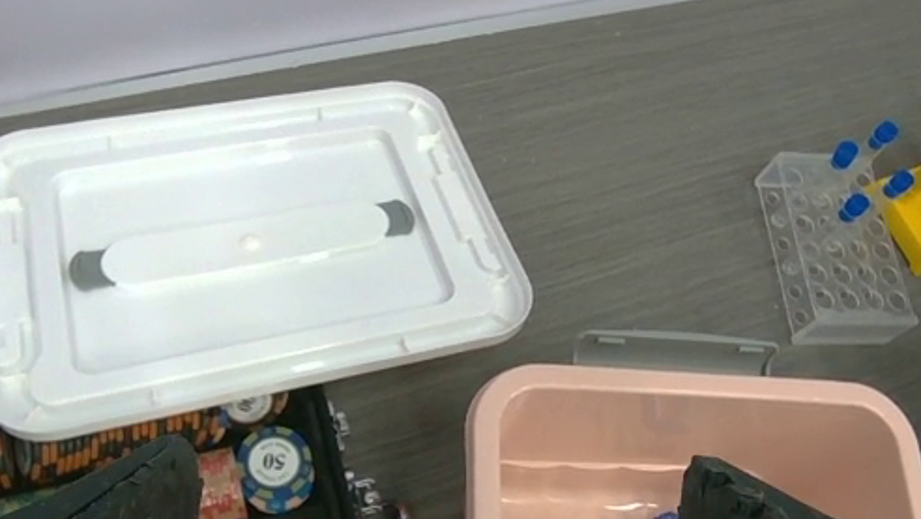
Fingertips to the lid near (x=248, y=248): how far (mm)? 365
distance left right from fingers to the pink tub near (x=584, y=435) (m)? 0.070 right
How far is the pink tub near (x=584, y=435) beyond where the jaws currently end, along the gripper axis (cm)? 15.6
